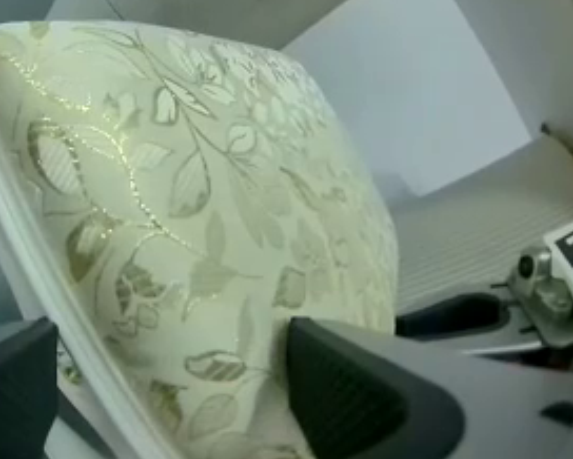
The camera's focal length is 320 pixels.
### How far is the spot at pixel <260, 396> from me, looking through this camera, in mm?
89 millimeters.

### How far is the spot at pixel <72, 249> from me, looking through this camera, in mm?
66 millimeters.

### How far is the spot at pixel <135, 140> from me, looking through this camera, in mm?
79 millimeters.

